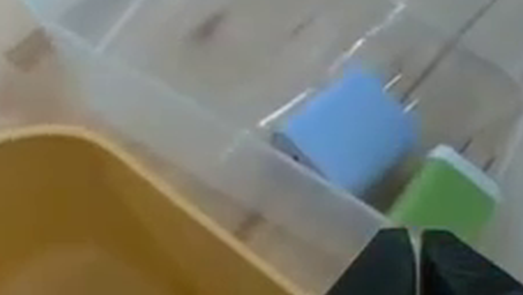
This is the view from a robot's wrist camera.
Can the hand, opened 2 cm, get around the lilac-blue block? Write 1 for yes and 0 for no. 0
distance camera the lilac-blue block 28.9 cm
